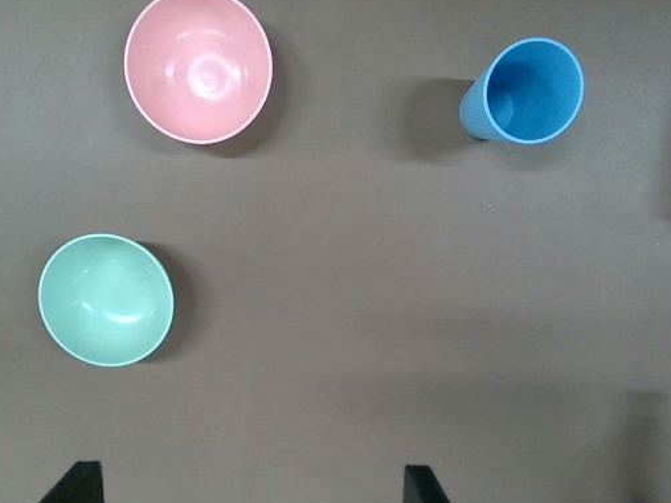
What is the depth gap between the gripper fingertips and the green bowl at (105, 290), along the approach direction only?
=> 394 mm
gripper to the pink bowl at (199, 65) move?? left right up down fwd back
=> left: 77 mm, up: 239 mm and forward: 370 mm
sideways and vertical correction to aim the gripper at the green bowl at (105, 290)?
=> left: 187 mm and up: 13 mm
